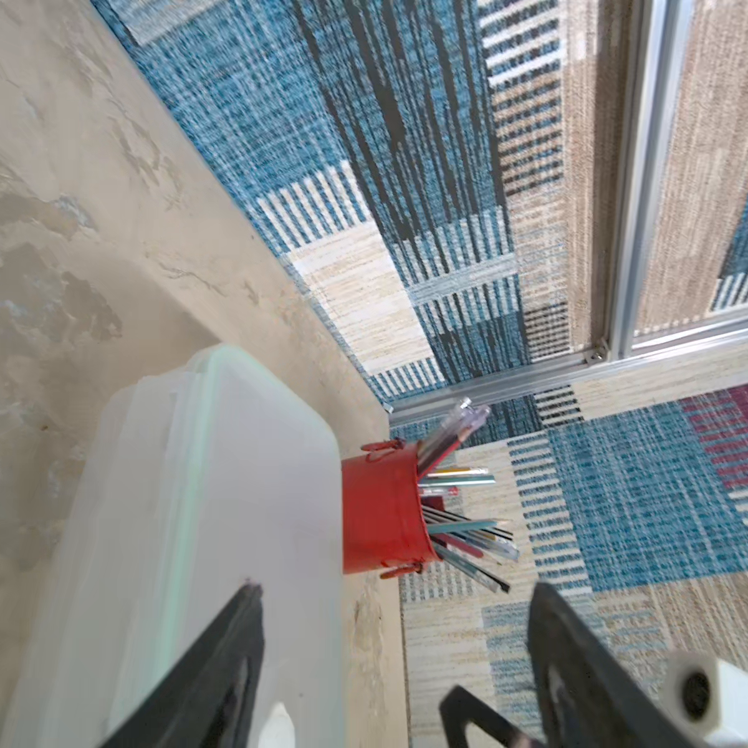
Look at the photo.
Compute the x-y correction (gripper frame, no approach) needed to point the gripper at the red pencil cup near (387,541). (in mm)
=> 9 mm left / 174 mm down
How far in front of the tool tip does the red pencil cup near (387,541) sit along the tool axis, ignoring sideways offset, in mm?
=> 169 mm
